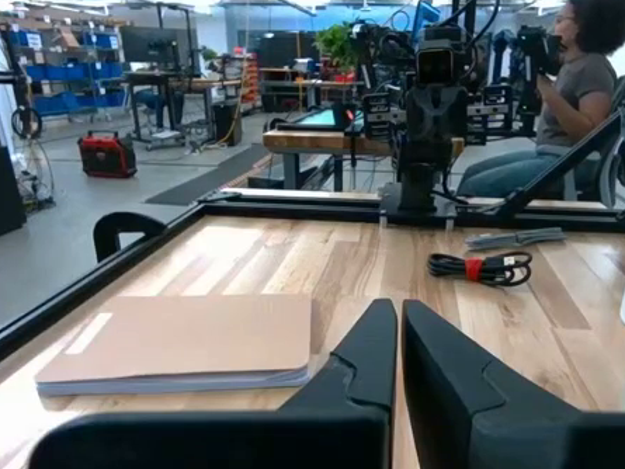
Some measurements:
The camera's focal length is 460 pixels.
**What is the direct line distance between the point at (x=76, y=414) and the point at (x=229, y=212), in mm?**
approximately 495 millimetres

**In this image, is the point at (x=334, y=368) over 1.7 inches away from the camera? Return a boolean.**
true

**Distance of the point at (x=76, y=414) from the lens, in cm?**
approximately 36.0 centimetres

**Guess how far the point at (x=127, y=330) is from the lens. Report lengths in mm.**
approximately 463 millimetres

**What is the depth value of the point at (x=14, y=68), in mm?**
approximately 4093 millimetres

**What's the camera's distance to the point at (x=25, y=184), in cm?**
approximately 398.6 centimetres

